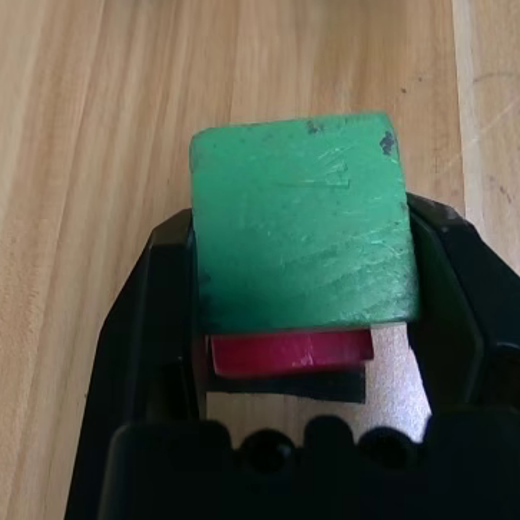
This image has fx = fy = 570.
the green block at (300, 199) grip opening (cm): 4
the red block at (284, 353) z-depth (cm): 12
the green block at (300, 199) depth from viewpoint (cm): 11
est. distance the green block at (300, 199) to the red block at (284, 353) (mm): 31
